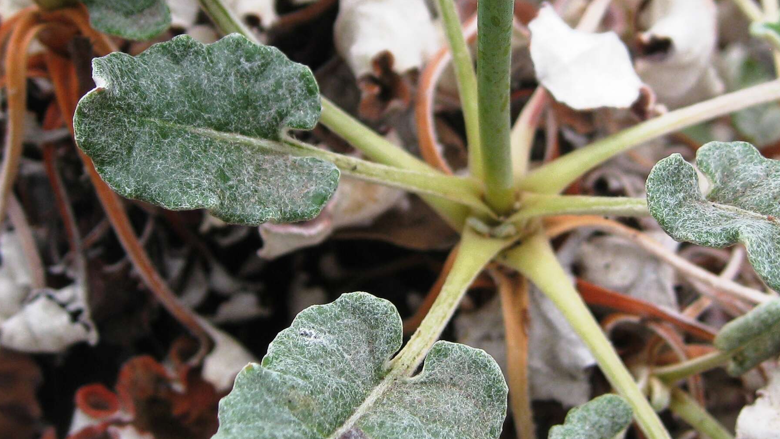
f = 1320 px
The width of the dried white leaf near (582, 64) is 1 cm.
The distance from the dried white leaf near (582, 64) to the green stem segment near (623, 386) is 4 cm.
